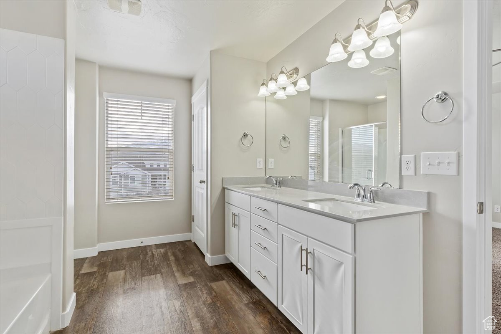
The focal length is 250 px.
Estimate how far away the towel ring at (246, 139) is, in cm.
287.1
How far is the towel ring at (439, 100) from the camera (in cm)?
129.6
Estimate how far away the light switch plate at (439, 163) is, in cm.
130.4
